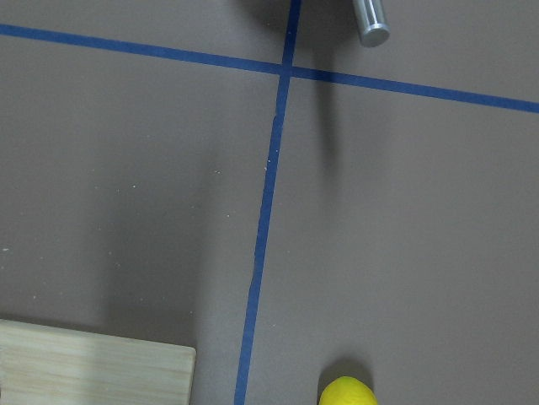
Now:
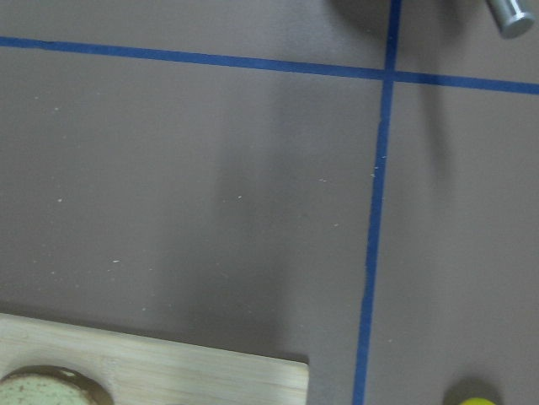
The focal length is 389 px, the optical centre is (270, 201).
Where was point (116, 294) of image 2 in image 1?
[6, 280]
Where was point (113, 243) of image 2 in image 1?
[2, 229]
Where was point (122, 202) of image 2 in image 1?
[12, 188]
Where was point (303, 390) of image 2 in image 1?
[188, 372]
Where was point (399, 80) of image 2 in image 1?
[295, 76]
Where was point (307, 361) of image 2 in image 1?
[195, 346]
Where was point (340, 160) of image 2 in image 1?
[235, 153]
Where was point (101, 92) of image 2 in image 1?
out of view
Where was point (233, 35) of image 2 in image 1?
[132, 20]
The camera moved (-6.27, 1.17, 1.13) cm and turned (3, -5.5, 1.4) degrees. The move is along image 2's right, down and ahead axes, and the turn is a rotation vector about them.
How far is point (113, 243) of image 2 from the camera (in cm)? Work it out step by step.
Same point in image 1: (2, 229)
Lens distortion: small
Corrected for the turn = (2, 229) rotated by (-3, 5.5, -1.4) degrees = (54, 253)
Parallax in x = 54 - 113 = -59 px
Pixels from centre = 54 - 270 = -216 px
Depth = (focal length * move right - pixels from centre * move ahead) / parallax = (389 * (-6.27) - (-216) * 1.13) / (-59) = (-2439.03 - (-244.08)) / (-59) = -2194.95 / (-59) = 37.2 cm
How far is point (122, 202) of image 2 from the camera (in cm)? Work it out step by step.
Same point in image 1: (12, 188)
Lens distortion: small
Corrected for the turn = (12, 188) rotated by (-3, 5.5, -1.4) degrees = (63, 214)
Parallax in x = 63 - 122 = -59 px
Pixels from centre = 63 - 270 = -207 px
Depth = (focal length * move right - pixels from centre * move ahead) / parallax = (389 * (-6.27) - (-207) * 1.13) / (-59) = (-2439.03 - (-233.91)) / (-59) = -2205.12 / (-59) = 37.4 cm
